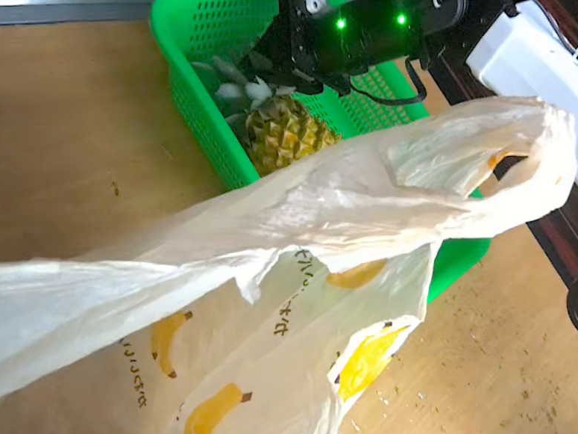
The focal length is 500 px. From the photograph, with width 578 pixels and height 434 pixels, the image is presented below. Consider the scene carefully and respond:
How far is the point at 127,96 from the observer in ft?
1.786

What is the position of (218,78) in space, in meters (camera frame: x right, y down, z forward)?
(-0.064, -0.128, 0.518)

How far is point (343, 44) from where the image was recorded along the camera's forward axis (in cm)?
39.5

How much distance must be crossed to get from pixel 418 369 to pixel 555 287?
30.8 cm

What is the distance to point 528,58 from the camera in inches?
12.64

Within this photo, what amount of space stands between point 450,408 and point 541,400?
5.95 inches

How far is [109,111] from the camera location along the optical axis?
0.530m

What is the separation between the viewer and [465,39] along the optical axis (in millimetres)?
342

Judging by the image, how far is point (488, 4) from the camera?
330 millimetres

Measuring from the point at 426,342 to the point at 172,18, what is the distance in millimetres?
409

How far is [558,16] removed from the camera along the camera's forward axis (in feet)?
2.107

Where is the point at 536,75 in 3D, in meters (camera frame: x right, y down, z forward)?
(0.172, -0.091, 0.322)

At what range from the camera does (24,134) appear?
48.6 centimetres

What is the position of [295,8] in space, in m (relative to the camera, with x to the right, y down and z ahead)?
(0.010, -0.163, 0.425)

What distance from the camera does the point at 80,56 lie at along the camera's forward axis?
21.42 inches
